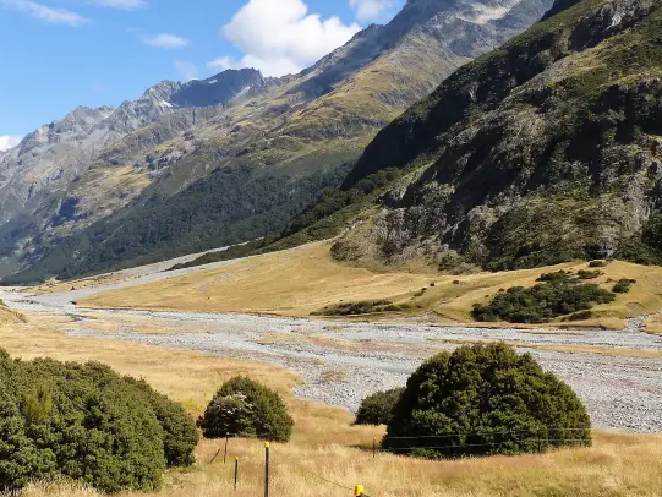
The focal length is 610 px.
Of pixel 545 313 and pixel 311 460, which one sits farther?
pixel 545 313

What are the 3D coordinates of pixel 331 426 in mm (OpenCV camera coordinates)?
(-39, 8088, 28045)

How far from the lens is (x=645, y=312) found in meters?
73.3

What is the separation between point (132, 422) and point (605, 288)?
7558 centimetres

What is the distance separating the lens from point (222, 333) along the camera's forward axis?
261 feet

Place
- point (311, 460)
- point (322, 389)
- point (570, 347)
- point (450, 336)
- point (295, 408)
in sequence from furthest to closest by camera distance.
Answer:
point (450, 336), point (570, 347), point (322, 389), point (295, 408), point (311, 460)

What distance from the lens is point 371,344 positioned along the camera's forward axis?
63.2 meters

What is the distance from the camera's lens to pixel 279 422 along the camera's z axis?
24.9 meters

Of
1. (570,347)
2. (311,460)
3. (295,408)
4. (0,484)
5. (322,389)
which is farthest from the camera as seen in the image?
(570,347)

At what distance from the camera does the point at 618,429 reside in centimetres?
2835

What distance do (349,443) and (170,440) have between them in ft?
27.9

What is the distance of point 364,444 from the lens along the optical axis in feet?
76.4

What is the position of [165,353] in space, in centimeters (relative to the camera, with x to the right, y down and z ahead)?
(-1454, 919, 5327)

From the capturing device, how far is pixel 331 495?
531 inches

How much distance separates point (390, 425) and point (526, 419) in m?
5.11

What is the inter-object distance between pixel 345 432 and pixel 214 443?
6342 millimetres

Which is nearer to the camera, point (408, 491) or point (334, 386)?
point (408, 491)

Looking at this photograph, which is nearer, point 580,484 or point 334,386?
point 580,484

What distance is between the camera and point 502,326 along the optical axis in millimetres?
74964

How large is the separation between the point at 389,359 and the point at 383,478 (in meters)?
37.3

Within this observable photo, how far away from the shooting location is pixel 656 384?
38.9 metres

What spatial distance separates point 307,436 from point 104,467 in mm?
12993

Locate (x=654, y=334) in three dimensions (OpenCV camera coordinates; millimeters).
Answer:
(32914, 8811, 64501)
